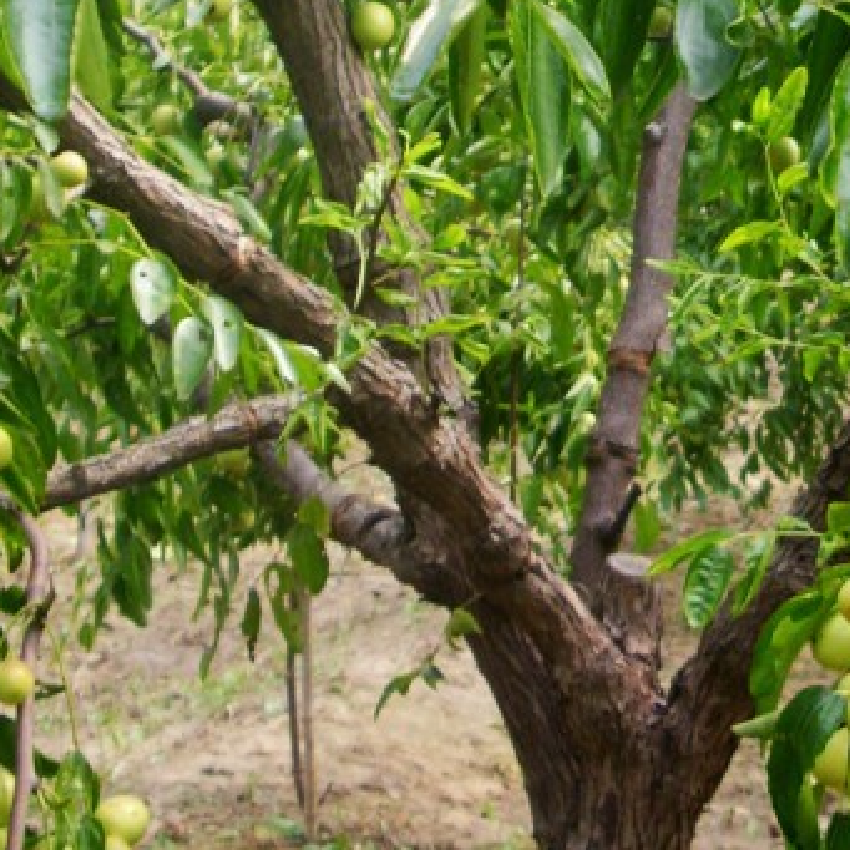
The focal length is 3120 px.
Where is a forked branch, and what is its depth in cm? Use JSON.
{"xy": [634, 345], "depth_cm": 239.5}
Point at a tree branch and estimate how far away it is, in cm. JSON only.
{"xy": [400, 437], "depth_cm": 208.4}
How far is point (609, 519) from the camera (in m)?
2.369
